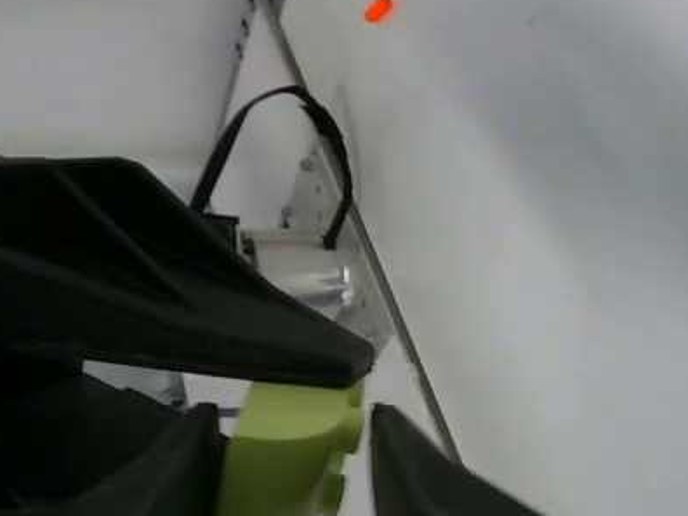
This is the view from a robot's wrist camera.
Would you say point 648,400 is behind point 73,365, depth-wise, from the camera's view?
yes
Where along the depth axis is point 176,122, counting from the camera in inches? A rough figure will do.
34 in
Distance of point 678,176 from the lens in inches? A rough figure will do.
12 in
